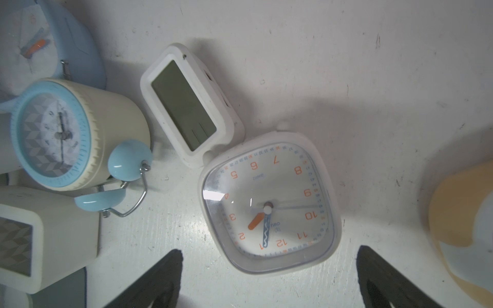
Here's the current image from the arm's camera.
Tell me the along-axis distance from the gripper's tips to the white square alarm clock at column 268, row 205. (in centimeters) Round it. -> 3 centimeters in the pointing direction.
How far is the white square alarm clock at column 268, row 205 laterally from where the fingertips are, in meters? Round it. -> Something like 0.01 meters to the right.
